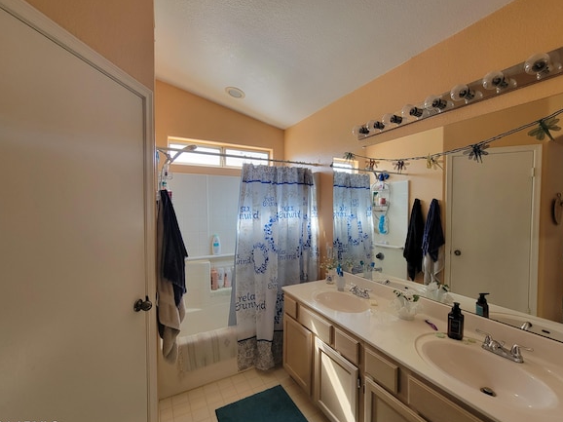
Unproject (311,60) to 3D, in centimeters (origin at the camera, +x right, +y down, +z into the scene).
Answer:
(23, -113, 179)

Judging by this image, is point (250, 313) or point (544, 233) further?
point (250, 313)

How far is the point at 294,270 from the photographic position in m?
2.37

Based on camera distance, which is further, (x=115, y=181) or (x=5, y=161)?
(x=115, y=181)

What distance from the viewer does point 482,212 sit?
127 cm

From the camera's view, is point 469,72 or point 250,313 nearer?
point 469,72

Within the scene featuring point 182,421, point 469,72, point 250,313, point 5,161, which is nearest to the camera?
point 5,161

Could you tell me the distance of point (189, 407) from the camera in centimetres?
182

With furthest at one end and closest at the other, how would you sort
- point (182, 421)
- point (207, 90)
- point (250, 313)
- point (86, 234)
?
point (207, 90), point (250, 313), point (182, 421), point (86, 234)

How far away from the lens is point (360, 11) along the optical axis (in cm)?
131

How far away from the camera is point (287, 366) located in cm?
198

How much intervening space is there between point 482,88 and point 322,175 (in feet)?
4.64

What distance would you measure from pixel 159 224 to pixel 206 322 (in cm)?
178

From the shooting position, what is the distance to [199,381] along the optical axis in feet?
6.64

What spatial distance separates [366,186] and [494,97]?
95 cm

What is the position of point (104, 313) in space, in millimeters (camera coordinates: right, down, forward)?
(-747, 437, 1034)

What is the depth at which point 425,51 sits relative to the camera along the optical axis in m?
1.47

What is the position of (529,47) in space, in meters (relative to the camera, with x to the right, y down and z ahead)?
(1.15, -0.76, 1.05)

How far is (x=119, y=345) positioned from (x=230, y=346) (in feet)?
3.99

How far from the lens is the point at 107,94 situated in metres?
1.06

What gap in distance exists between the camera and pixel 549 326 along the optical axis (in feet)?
3.34

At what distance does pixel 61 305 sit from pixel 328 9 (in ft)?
6.10

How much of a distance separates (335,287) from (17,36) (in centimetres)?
216
